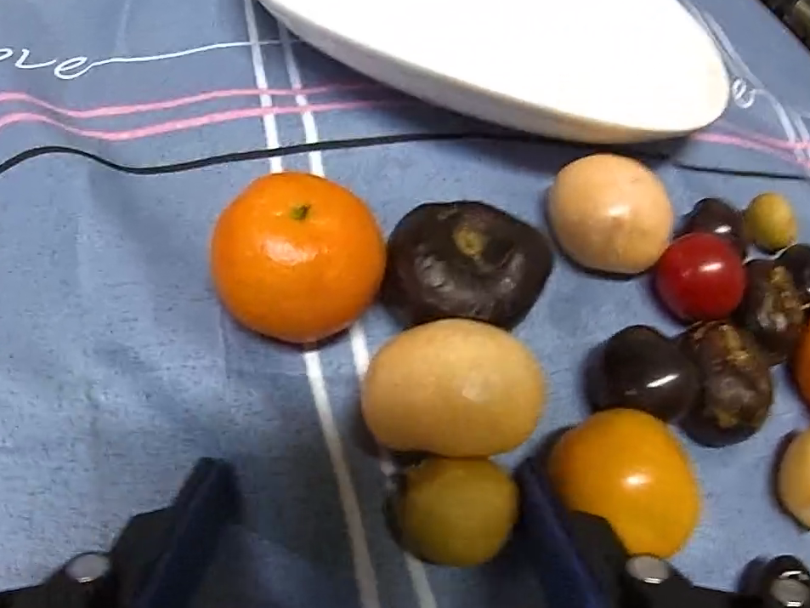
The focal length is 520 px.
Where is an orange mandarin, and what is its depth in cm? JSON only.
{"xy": [296, 253], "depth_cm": 11.8}
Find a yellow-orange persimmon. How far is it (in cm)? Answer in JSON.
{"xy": [626, 480], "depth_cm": 10.4}
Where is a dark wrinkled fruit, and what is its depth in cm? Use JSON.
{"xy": [466, 275], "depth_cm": 13.4}
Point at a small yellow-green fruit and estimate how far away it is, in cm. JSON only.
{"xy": [456, 509], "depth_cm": 10.7}
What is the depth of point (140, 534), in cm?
8.4
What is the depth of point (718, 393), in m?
0.130
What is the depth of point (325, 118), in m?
0.178
